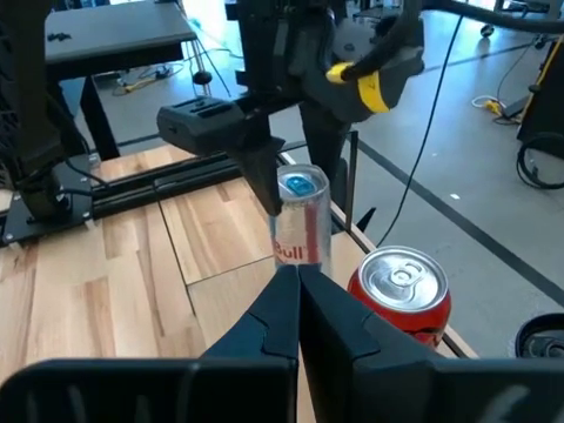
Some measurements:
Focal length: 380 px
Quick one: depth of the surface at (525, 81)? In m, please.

2.982 meters.

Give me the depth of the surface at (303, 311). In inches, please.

3.5 inches.

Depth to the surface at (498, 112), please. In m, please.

2.609 meters.

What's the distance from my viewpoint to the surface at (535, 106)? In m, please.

2.021 meters.

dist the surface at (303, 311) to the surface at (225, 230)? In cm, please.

46.7 centimeters.

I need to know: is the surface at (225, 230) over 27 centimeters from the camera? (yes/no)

Yes.

